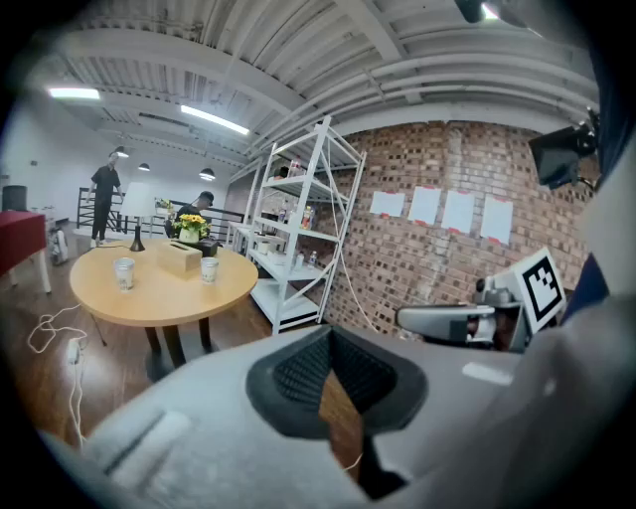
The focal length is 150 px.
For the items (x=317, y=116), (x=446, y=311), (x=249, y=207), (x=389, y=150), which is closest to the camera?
(x=446, y=311)

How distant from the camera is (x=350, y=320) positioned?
1.360 metres

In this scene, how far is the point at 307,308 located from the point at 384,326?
2.607ft

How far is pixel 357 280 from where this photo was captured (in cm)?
135.0

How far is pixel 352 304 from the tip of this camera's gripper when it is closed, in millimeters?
1353

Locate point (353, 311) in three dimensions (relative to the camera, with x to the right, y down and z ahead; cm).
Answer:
(28.1, 54.6, 134.6)

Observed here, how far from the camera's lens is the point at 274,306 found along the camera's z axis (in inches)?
55.18

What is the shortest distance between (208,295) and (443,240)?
135.2 centimetres

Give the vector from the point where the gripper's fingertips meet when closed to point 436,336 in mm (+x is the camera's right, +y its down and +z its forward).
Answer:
(102, 27, 4)

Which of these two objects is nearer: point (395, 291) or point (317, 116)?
point (395, 291)

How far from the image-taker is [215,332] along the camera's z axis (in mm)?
1009

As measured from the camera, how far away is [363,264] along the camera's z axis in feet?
4.345

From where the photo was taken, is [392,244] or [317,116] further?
[317,116]

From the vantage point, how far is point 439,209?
91.2 centimetres

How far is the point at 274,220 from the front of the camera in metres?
1.532

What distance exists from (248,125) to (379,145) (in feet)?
9.047

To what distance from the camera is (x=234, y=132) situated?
7.879ft

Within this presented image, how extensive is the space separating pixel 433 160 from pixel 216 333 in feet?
7.437

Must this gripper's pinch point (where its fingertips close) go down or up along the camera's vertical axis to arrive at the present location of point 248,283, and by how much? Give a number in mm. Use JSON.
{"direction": "down", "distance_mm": 84}

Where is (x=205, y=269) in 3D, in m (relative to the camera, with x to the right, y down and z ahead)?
(-0.457, 0.062, 0.491)

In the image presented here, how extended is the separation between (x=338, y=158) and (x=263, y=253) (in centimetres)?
128.0

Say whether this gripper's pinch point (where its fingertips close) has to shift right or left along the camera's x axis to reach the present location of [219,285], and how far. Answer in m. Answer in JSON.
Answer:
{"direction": "left", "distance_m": 0.431}

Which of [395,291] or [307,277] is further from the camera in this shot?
[307,277]

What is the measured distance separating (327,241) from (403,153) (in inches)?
44.99

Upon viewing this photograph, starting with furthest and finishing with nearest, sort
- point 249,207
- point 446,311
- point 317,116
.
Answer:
point 249,207 → point 317,116 → point 446,311

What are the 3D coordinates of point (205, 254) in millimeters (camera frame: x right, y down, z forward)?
(-664, 1, 715)

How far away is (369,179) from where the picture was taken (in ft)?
4.377
